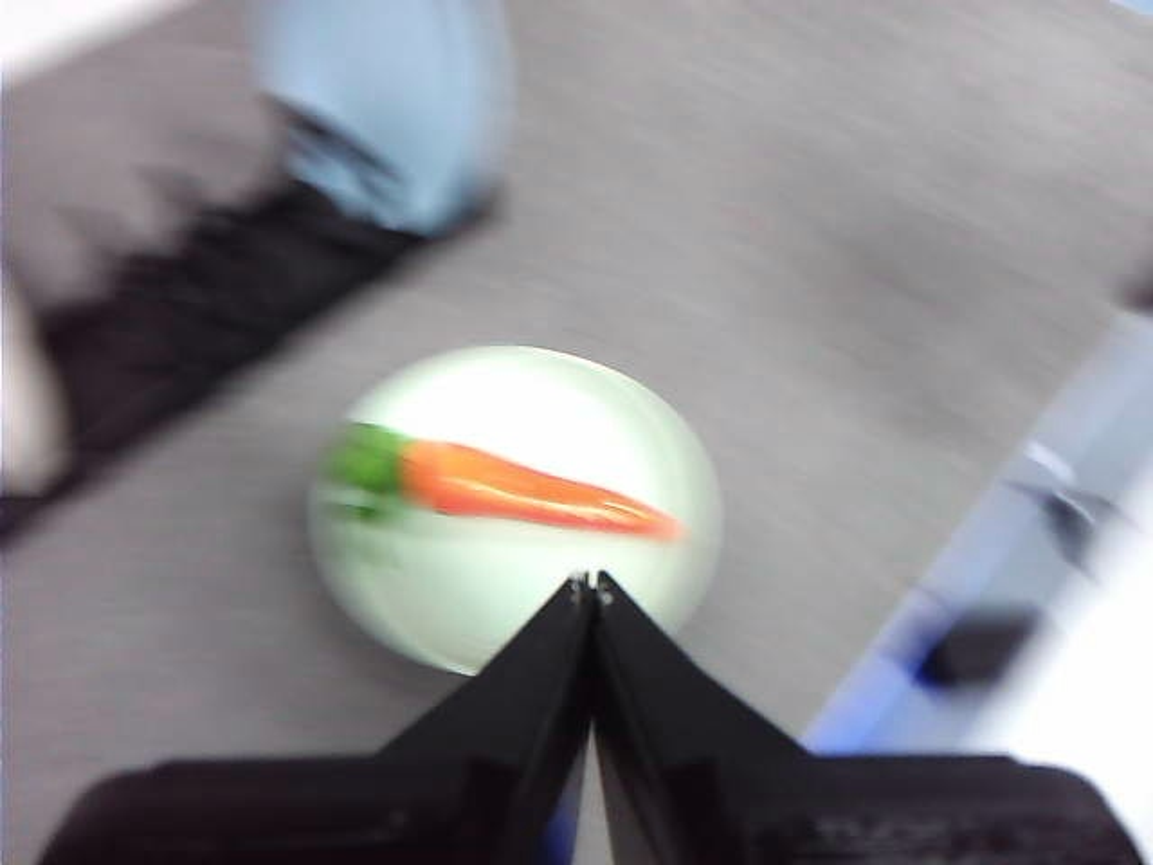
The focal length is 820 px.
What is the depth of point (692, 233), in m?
0.588
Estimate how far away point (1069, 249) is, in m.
0.575
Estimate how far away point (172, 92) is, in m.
0.678
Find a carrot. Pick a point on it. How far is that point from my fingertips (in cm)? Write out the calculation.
Where the fingertips would meet: at (589, 598), depth ~ 13.3 cm
Carrot: at (438, 476), depth ~ 45.1 cm
Forward = object depth - fingertip depth = 45.1 - 13.3 = 31.8 cm
Right of the fingertips ~ -8.3 cm
Down from the fingertips ~ -0.3 cm
Distance = sqrt(forward**2 + right**2 + down**2) = sqrt(31.8**2 + (-8.3)**2 + (-0.3)**2) = 32.9 cm
